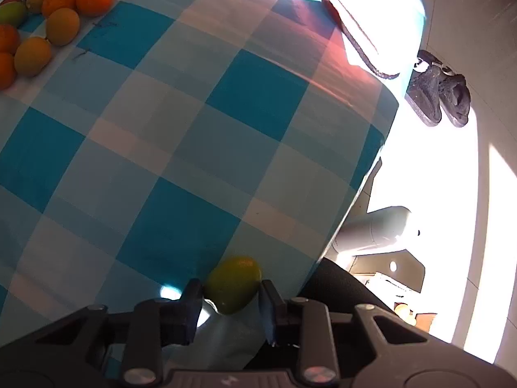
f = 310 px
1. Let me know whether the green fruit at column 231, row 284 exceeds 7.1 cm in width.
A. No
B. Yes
A.
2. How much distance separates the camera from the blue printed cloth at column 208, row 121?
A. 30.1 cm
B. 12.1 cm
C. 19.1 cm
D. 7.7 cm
C.
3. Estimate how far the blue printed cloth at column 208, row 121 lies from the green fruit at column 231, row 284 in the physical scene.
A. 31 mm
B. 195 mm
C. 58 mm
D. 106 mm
D.
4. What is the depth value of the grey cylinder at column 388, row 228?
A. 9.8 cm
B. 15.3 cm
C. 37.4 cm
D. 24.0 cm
C.
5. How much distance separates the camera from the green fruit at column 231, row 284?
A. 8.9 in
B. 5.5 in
B.
